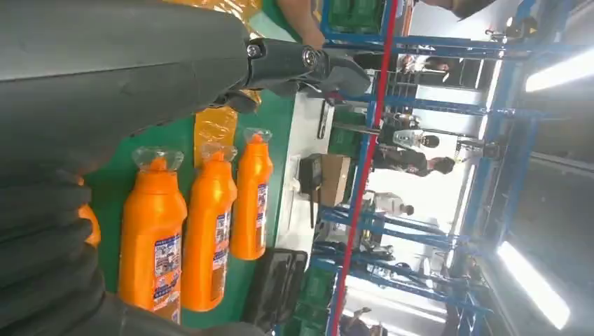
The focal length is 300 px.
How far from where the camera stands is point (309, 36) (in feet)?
2.49

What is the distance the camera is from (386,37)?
1975mm

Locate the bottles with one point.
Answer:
(150, 232)

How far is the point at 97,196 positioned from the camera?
1.124ft
